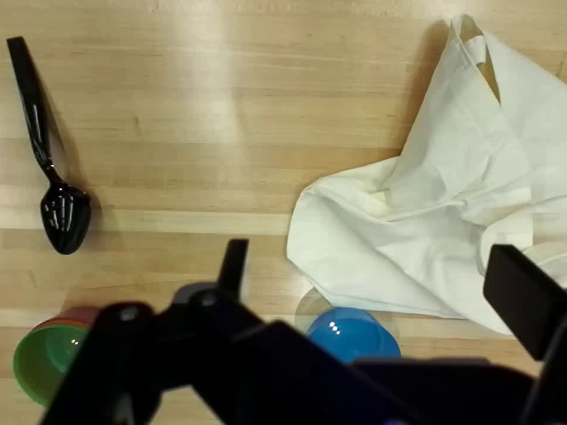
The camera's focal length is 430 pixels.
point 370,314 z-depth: 53.2 centimeters
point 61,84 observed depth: 45.6 centimeters
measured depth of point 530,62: 40.7 centimeters
